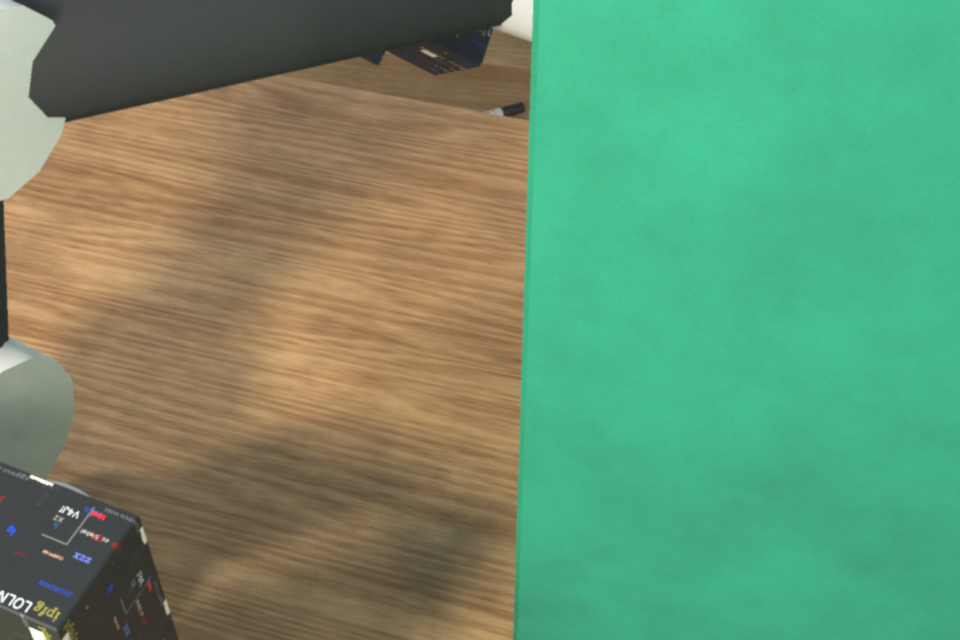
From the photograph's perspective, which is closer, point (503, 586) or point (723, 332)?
point (723, 332)

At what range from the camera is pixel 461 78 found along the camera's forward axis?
229.2 cm

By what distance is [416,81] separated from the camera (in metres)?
2.29

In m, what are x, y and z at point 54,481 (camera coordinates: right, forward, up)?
(-0.275, 0.917, -0.104)

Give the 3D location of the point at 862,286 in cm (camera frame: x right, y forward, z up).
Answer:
(11.2, 41.5, 1.0)

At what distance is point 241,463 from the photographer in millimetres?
966

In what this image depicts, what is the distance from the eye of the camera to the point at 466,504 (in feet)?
3.10

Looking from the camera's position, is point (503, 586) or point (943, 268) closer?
point (943, 268)

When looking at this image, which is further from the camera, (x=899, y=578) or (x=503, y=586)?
(x=503, y=586)

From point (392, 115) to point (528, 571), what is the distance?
69.6 centimetres

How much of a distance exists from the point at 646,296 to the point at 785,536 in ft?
0.42

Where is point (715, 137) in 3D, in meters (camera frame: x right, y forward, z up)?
(0.064, 0.389, 0.050)

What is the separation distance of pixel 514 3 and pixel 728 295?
1.282ft

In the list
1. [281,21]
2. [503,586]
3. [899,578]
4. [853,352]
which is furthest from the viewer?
[503,586]

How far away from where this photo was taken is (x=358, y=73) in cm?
230.1

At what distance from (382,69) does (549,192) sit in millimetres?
1932

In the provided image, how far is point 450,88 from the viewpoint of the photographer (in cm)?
227.5

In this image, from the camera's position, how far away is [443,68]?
3.423 ft

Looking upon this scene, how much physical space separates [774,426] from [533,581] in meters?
0.15

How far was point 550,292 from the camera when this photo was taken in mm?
451

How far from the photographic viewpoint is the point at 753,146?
1.272 feet

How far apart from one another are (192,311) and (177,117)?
226mm

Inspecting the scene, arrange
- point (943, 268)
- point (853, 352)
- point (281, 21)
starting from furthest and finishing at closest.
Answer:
point (281, 21) > point (853, 352) > point (943, 268)
